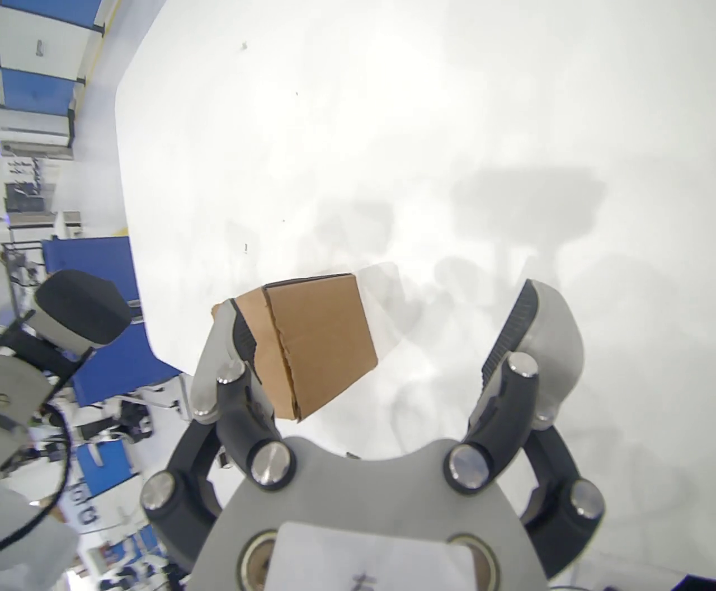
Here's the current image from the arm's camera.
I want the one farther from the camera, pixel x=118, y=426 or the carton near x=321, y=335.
pixel x=118, y=426
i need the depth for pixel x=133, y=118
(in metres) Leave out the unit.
0.487
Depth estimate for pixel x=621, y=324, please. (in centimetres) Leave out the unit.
12.7
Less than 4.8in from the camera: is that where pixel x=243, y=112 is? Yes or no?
no
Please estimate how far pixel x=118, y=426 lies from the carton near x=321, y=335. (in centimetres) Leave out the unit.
412.5
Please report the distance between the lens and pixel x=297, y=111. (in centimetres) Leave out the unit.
22.9
